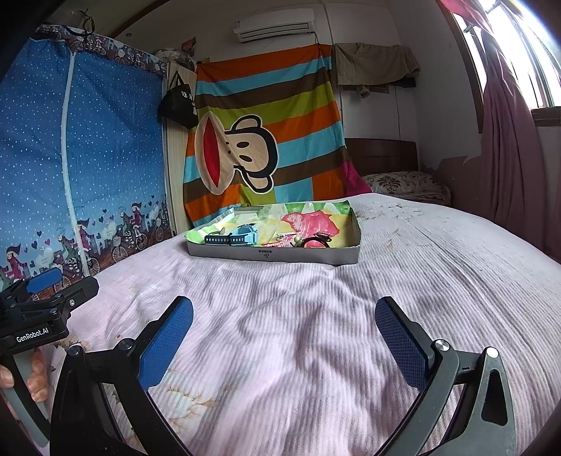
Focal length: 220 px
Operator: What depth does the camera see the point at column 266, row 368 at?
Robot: The camera is 17.0 cm from the point at column 266, row 368.
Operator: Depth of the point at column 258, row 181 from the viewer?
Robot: The depth is 156.6 cm.
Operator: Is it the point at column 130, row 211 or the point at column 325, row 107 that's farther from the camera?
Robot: Probably the point at column 325, row 107.
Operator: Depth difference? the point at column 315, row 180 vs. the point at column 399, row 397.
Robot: I'd say 142.2 cm.
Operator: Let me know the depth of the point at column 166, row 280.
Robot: 32.7 cm from the camera.
